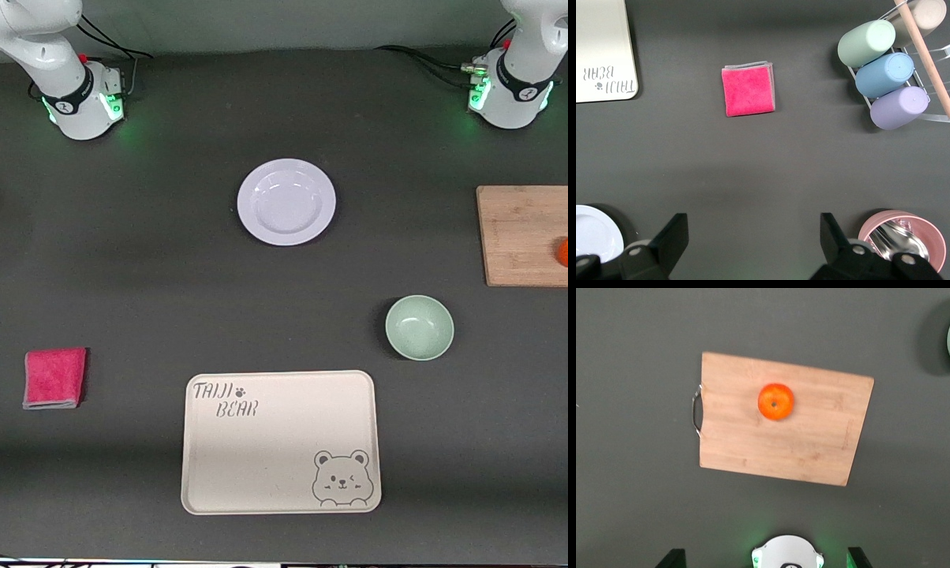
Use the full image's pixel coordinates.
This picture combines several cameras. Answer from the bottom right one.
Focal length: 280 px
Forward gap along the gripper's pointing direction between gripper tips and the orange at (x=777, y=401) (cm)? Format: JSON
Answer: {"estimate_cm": 34.0}
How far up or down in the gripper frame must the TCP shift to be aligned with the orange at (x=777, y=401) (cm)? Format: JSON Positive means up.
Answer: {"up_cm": 14.0}
